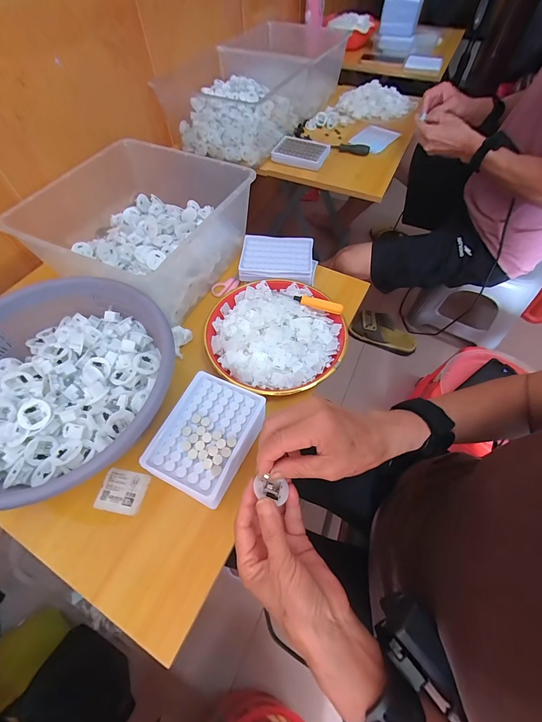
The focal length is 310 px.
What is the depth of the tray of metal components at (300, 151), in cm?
81.3
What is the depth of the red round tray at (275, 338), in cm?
48.8
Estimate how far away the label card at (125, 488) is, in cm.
39.2
